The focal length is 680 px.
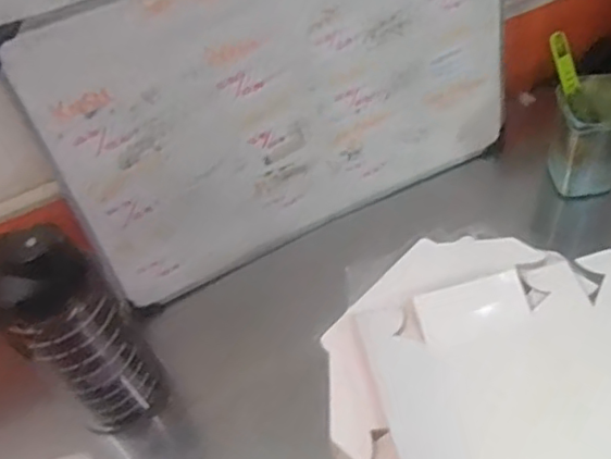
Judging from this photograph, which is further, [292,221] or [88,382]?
[292,221]

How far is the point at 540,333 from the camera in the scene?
63.6cm

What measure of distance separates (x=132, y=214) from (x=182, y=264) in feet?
0.348

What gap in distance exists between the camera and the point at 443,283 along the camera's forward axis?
67.6 cm

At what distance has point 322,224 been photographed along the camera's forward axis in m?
0.945

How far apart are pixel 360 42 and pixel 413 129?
0.165 meters

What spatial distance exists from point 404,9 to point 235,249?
0.377m

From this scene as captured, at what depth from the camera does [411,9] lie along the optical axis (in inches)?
31.59

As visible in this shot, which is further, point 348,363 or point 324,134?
point 324,134

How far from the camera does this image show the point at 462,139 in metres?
0.955

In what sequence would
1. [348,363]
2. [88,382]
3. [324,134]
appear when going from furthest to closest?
[324,134]
[88,382]
[348,363]

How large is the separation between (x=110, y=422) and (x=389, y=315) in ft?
1.117

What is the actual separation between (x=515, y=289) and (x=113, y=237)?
461 mm

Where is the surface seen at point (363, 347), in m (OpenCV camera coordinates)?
(0.059, 0.110, 0.645)

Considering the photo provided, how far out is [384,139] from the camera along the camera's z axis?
907mm

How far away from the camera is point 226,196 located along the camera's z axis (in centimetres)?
85.4

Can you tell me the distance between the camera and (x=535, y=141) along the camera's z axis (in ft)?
3.483

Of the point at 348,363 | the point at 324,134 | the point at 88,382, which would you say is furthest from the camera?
the point at 324,134

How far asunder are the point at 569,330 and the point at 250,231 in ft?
1.415

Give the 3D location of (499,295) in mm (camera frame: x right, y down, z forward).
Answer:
(197, 65, 663)

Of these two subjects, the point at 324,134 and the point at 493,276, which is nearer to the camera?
the point at 493,276

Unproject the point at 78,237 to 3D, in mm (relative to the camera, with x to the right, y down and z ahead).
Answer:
(-257, 7, 821)

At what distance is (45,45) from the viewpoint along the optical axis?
0.647 metres
